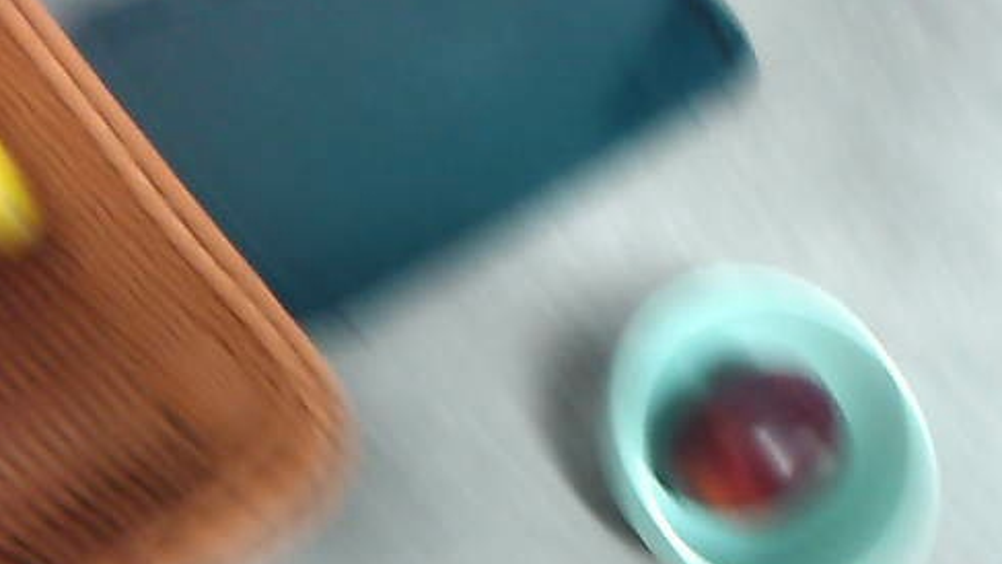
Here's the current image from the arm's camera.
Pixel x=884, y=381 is 5 centimeters above the work surface.
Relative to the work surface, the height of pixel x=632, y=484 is 2 centimeters.
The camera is 33 centimeters above the work surface.
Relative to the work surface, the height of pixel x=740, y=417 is 5 centimeters.
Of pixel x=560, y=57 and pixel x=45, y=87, pixel x=560, y=57 is lower.
